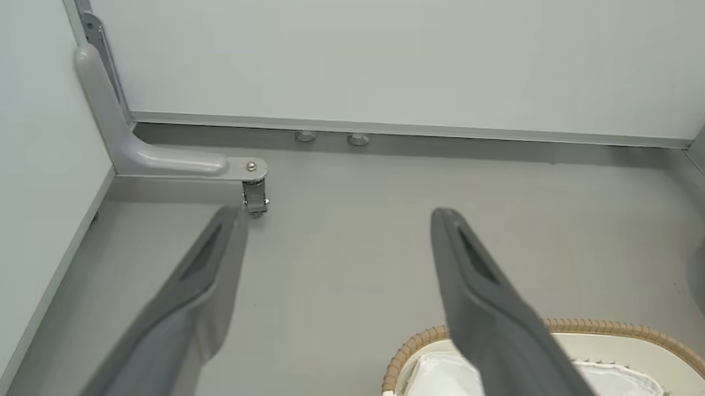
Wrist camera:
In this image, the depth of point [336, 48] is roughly 25 inches.
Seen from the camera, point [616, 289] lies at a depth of 25 inches.
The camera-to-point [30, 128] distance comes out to 16 inches.
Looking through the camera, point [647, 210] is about 30 inches away.
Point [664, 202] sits 30 inches from the camera.
